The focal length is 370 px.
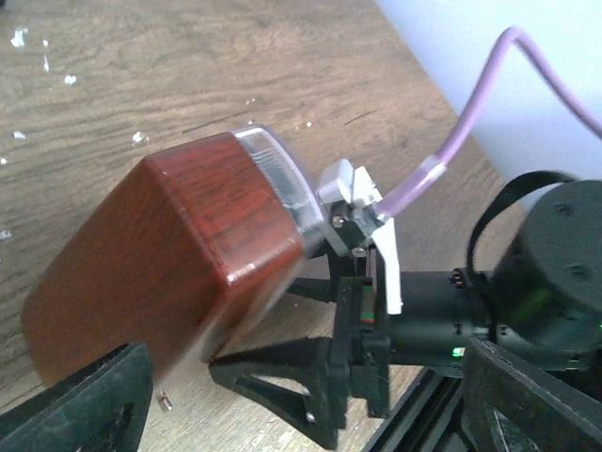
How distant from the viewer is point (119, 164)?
0.924 feet

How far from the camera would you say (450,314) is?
0.20 meters

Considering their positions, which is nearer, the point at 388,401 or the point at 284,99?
the point at 388,401

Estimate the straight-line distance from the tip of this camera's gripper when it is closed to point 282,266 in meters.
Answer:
0.03

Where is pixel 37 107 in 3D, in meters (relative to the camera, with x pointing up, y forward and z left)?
(0.089, 0.268, 0.197)

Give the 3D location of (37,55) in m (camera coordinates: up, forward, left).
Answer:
(0.135, 0.283, 0.208)

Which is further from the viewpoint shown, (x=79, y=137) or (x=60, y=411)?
(x=79, y=137)

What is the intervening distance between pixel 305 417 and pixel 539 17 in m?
0.58

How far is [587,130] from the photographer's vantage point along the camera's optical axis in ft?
1.67

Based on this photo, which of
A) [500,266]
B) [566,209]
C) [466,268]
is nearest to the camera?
[566,209]

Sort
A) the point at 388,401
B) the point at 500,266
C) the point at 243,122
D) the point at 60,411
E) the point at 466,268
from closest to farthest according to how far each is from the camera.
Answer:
the point at 60,411 → the point at 500,266 → the point at 388,401 → the point at 466,268 → the point at 243,122

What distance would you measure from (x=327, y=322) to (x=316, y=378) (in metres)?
0.15

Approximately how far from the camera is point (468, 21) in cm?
55.0

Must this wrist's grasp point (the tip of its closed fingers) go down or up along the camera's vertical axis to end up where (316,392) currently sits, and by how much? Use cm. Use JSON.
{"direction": "down", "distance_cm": 4.3}

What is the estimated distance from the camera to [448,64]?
0.59m

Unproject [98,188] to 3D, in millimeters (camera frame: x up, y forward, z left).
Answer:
(29, 267, 151)

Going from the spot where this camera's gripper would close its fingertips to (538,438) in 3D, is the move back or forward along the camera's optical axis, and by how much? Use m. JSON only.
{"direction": "back", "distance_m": 0.029}

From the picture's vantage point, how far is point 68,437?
0.06 metres

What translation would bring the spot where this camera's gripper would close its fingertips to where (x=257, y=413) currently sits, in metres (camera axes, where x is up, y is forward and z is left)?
(-0.097, 0.167, 0.035)

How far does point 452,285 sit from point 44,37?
356 mm

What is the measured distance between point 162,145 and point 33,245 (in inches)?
4.76

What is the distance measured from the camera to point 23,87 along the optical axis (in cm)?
26.9

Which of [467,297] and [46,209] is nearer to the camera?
[467,297]

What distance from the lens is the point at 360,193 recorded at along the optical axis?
191mm

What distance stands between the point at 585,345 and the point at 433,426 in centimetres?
21.6

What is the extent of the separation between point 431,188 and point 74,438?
45.3cm

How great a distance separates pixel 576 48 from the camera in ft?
1.58
